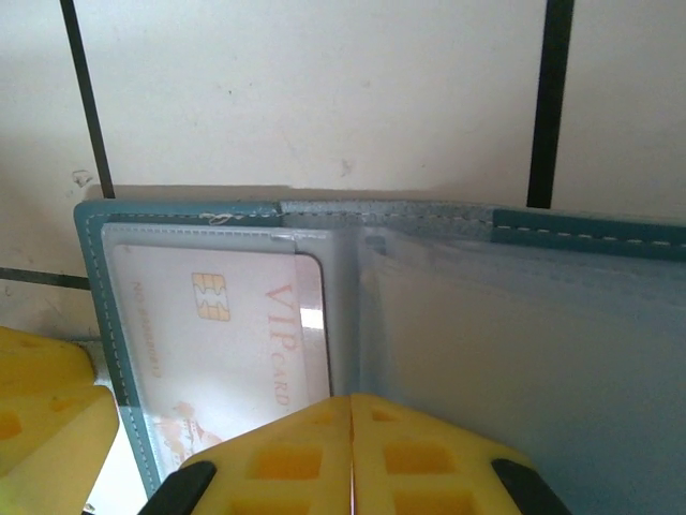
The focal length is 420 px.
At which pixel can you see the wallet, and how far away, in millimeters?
(579, 231), 72 millimeters

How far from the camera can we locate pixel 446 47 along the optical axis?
0.235 ft

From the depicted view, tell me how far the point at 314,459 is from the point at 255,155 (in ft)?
0.199

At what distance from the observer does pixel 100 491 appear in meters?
0.156

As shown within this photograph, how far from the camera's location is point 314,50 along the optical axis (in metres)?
0.079

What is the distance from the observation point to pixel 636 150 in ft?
0.220

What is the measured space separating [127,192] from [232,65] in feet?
0.143

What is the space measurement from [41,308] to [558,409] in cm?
14.8

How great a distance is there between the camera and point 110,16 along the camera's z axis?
9.1 centimetres

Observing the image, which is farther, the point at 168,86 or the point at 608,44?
the point at 168,86

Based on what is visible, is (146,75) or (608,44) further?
(146,75)

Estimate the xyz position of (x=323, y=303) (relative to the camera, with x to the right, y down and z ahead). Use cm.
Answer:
(-0.4, 0.9, 9.1)

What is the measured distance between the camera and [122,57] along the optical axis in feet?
0.308

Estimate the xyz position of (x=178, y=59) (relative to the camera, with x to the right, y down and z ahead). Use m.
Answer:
(-0.035, -0.043, 0.089)

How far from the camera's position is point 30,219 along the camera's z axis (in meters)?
0.121

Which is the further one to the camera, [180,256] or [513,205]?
[180,256]

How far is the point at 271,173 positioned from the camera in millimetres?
90

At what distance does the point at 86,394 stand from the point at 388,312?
0.083m
